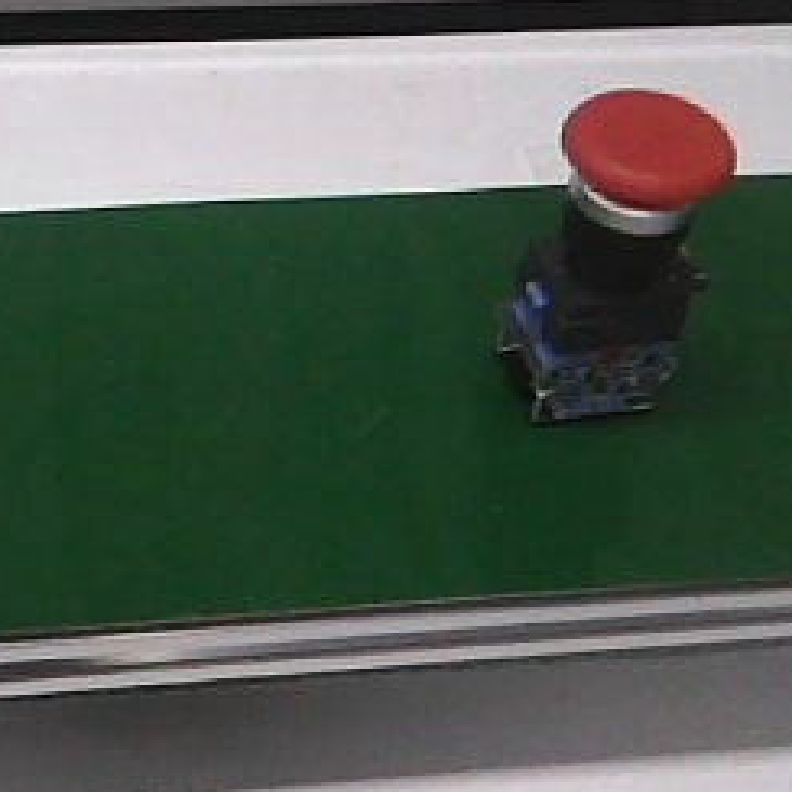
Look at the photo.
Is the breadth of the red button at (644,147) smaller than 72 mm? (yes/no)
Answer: yes
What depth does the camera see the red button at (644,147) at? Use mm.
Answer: 360
